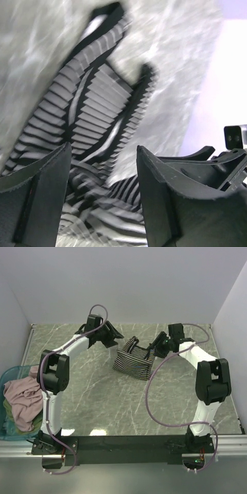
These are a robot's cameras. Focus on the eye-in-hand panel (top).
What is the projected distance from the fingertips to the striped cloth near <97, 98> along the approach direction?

11.5 cm

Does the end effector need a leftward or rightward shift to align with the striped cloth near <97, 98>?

left

